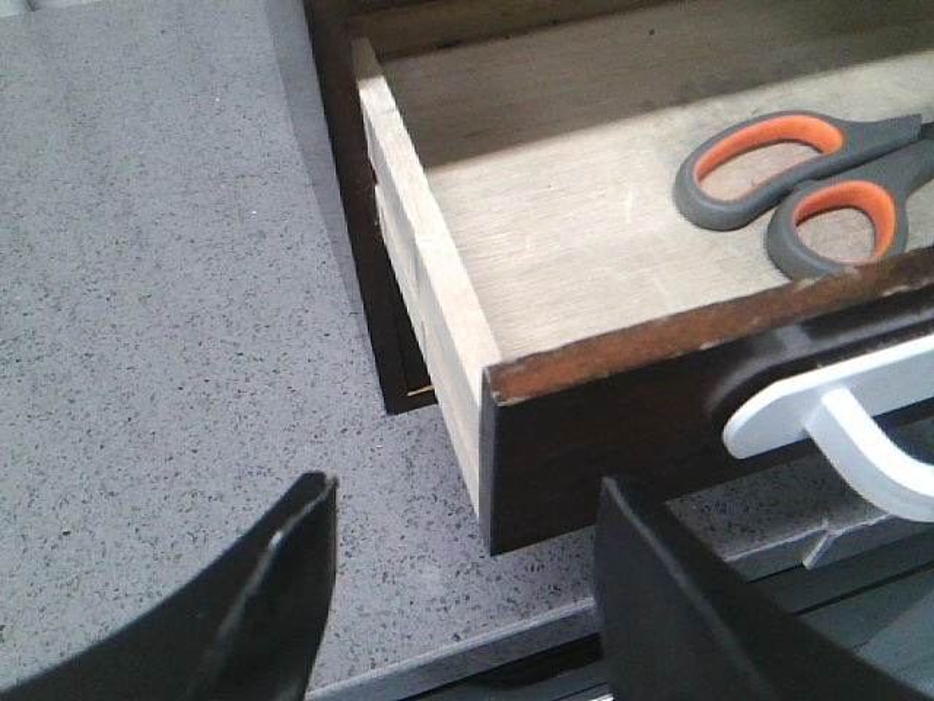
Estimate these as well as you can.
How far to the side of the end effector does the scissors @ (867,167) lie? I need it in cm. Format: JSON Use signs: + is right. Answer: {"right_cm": 15.0}
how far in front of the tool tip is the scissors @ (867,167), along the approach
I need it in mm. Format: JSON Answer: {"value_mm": 171}
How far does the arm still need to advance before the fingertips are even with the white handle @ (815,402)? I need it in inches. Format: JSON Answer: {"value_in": 1.8}
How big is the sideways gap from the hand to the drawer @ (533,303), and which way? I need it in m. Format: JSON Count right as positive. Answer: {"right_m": 0.025}
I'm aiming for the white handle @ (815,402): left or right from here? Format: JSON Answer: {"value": "right"}
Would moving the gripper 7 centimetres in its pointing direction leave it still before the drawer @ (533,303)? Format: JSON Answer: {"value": true}
